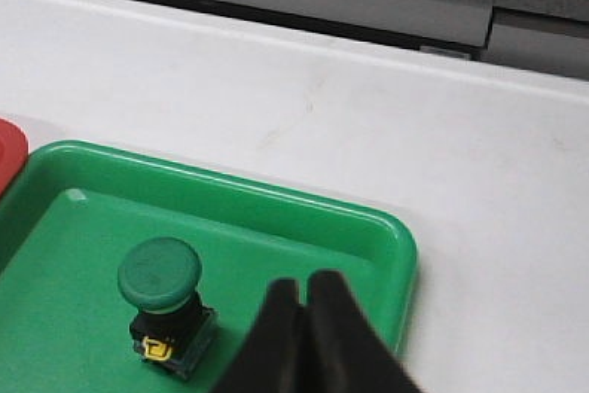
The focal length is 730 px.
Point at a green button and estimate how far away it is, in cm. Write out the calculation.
Pixel: (159, 274)
Endpoints: (131, 302), (188, 245)
Size in pixels = √((188 - 131)² + (302 - 245)²) = 81 px
True size ≈ 3.6 cm
Depth = focal length × true size / size in pixels = 730 × 3.6 / 81 = 32.4 cm
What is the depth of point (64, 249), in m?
0.44
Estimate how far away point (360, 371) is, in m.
0.08
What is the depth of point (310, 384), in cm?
8.9
